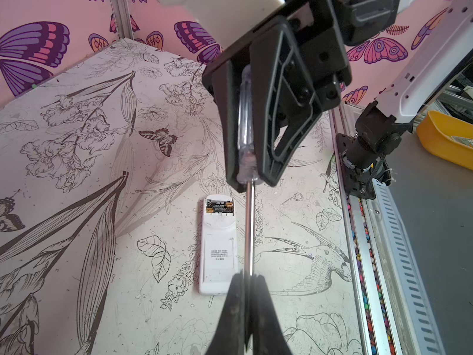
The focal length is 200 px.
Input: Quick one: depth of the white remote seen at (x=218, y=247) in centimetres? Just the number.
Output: 30.3
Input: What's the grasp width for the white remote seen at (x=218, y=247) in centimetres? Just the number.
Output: 5.4
